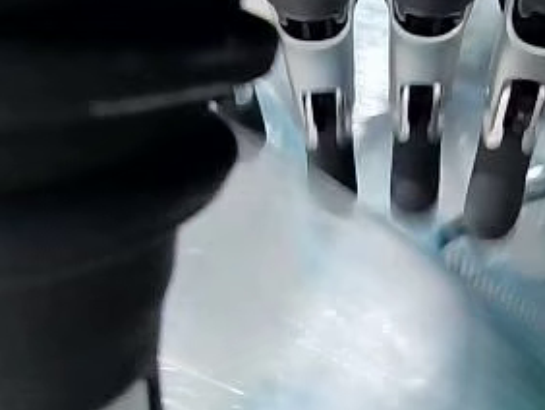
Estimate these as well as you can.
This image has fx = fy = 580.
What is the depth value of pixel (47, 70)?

5.2 cm

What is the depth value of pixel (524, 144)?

13.3 cm

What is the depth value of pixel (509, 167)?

13.6 cm

